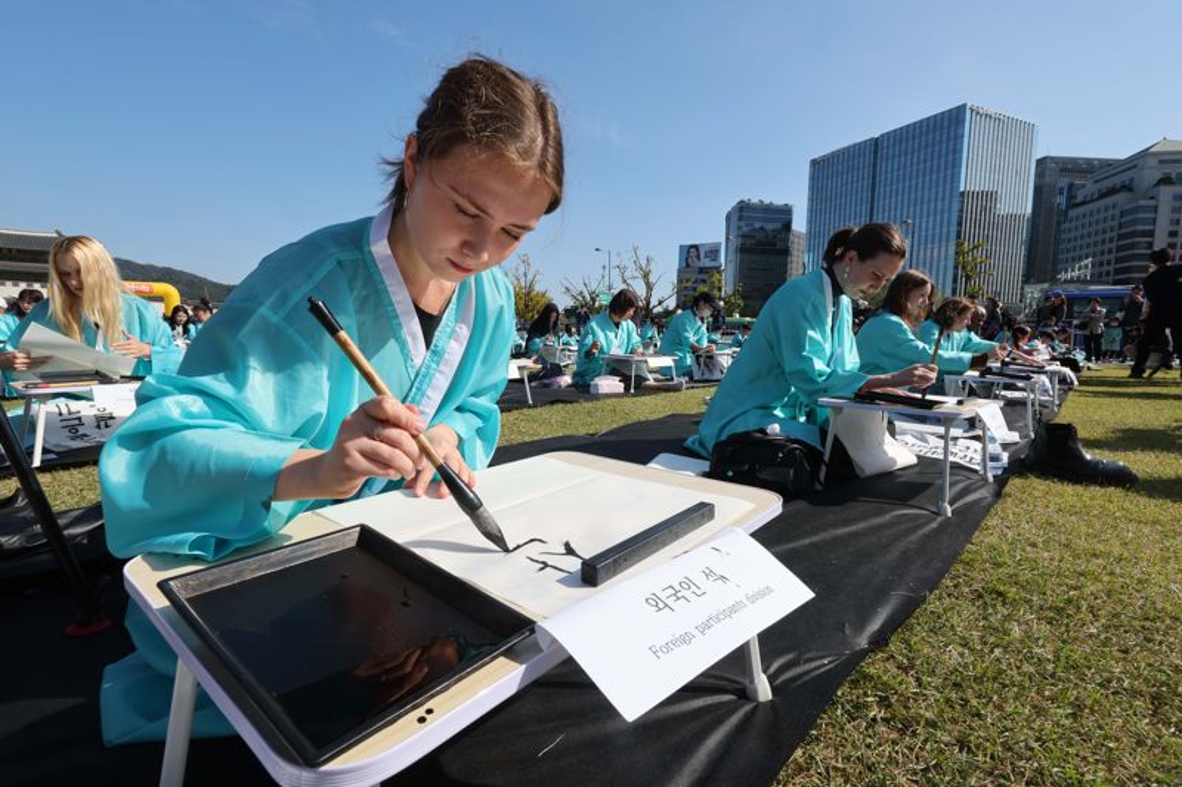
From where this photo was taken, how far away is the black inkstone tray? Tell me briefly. Approximately 50.7 cm.
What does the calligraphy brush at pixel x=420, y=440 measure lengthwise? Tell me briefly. Maybe 28.5 cm.
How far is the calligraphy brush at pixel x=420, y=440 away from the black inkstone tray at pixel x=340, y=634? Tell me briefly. I'd say 16.1 cm.
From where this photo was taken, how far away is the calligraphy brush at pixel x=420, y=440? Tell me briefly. About 58.1 cm from the camera.
